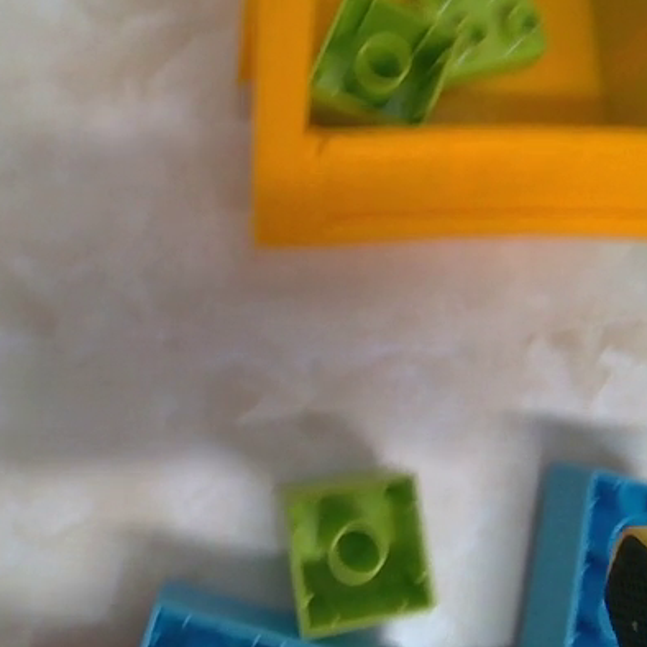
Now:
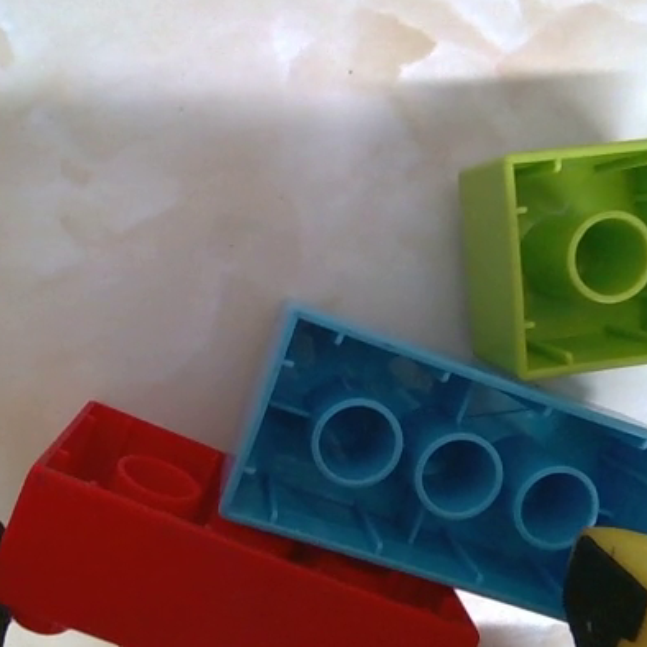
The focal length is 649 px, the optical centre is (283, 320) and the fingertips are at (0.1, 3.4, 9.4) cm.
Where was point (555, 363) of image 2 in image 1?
[327, 623]
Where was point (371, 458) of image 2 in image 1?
out of view
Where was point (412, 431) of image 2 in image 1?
out of view
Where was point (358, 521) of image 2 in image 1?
out of view
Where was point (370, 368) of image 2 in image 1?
[208, 639]
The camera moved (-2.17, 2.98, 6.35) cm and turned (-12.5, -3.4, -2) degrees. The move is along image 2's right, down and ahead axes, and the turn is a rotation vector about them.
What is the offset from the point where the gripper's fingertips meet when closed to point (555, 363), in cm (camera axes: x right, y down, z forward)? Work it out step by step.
Match in image 1: (327, 623)
Lens distortion: small
Without the rotation = (327, 623) rotated by (12.5, 3.4, 2) degrees = (354, 467)
Shift in x = 354 - 555 = -201 px
Pixels from centre = 354 - 283 = 71 px
Depth = (focal length × move right - pixels from centre × move ahead) / shift = (649 × (-2.17) - 71 × 6.35) / (-201) = (-1408.33 - 450.85) / (-201) = -1859.18 / (-201) = 9.2 cm
Right of the camera = (x - centre x) × depth / focal length = (555 - 283) × 9.2 / 649 = 3.9 cm
Down from the camera = (y - centre y) × depth / focal length = (363 - 320) × 9.2 / 649 = 0.6 cm
Offset = (right, down, depth) - fingertips = (3.9, 0.6, 9.2) - (0.1, 3.4, 9.4) = (3.8, -2.8, -0.2) cm
Would closing now pinch that exact spot? no
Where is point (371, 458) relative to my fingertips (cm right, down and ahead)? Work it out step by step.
Match in image 1: out of view, so can't triangulate
Depth by eye ≈ 9.6 cm
Right of the camera = (x - centre x) × depth / focal length = (371 - 283) × 9.6 / 649 = 1.3 cm
Down from the camera = (y - centre y) × depth / focal length = (458 - 320) × 9.6 / 649 = 2.0 cm
Offset = (right, down, depth) - fingertips = (1.3, 2.0, 9.6) - (0.1, 3.4, 9.4) = (1.2, -1.4, 0.2) cm
Would closing now pinch that exact spot? maybe
